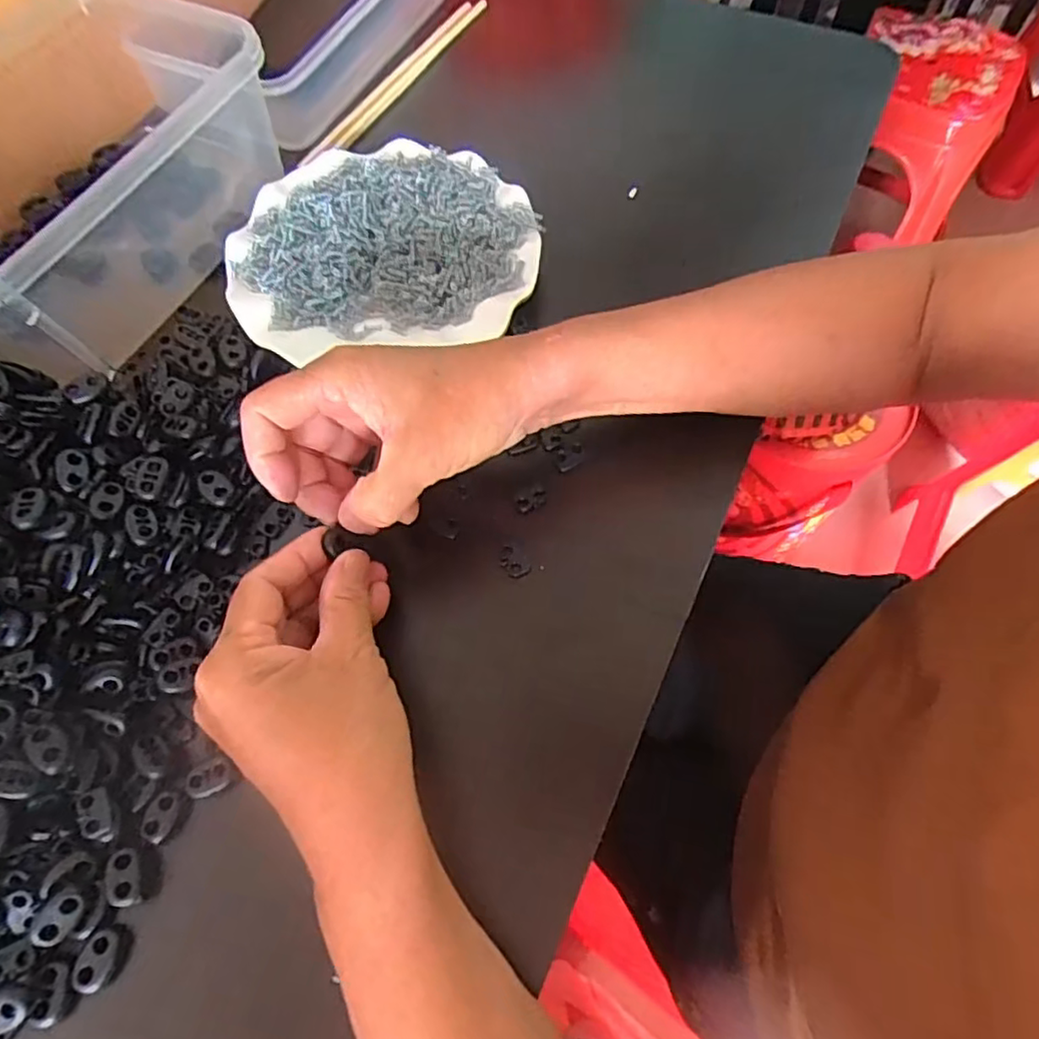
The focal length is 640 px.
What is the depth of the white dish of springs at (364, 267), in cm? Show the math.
Endpoints: (225, 271), (543, 226)
Actual size ≈ 19.8 cm
Size in pixels = √((543 − 225)² + (271 − 226)²) = 321 px
Depth = focal length × actual size / size in pixels = 640 × 19.8 / 321 = 39.5 cm
